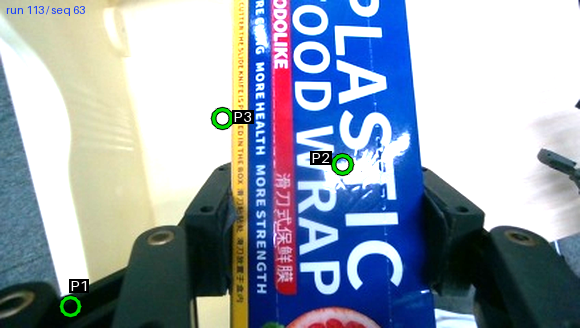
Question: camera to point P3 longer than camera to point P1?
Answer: Yes

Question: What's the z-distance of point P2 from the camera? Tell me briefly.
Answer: Measured from the camera, point P2 is 3.4 inches away.

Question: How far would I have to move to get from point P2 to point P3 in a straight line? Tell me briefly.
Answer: A straight line from point P2 to point P3 would be 11.6 inches long.

